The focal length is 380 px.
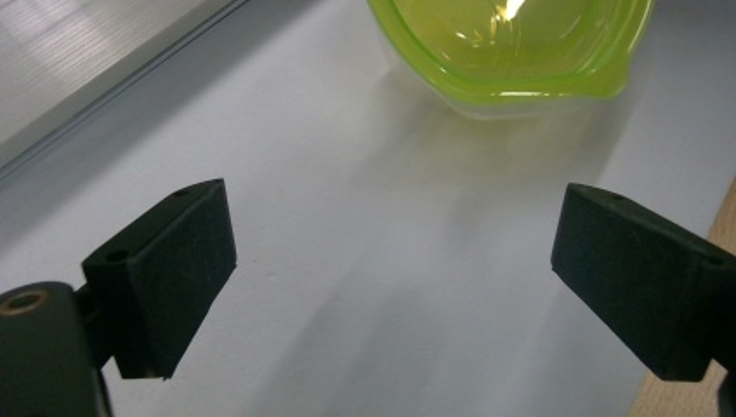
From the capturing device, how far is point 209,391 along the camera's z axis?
0.128m

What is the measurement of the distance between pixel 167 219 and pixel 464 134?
0.440ft

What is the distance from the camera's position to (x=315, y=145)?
0.178 m

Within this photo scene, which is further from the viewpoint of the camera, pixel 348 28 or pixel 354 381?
pixel 348 28

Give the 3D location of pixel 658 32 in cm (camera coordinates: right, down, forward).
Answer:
(15.4, -9.3, 19.8)

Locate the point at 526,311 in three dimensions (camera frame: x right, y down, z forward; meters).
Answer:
(0.056, 0.036, 0.132)

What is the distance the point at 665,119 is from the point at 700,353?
15.0 centimetres

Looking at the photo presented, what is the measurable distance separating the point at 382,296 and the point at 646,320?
86 mm

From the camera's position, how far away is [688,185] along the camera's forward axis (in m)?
0.152

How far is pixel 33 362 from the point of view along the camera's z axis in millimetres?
52

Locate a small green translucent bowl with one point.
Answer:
(511, 44)

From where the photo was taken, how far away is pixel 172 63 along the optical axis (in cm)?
21.6

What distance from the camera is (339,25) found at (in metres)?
0.222

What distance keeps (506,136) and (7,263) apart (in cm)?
22.4

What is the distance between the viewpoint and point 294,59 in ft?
0.687

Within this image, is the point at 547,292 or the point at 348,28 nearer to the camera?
the point at 547,292

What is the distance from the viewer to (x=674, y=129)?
16.7cm

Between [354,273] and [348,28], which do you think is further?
[348,28]
